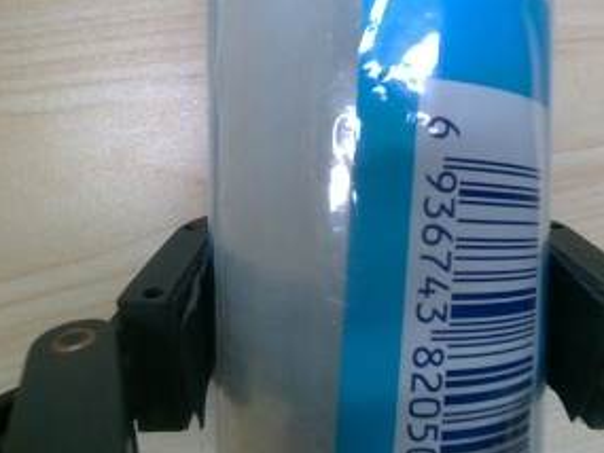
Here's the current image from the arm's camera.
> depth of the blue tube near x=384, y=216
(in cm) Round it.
Roughly 6 cm.
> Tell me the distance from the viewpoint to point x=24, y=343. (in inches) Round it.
About 4 in from the camera.
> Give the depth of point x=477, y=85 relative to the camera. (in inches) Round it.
Maybe 2 in.
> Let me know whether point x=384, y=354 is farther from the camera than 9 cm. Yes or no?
No
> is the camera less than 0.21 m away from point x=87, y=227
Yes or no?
Yes
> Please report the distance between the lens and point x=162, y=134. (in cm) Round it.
I'd estimate 11 cm.
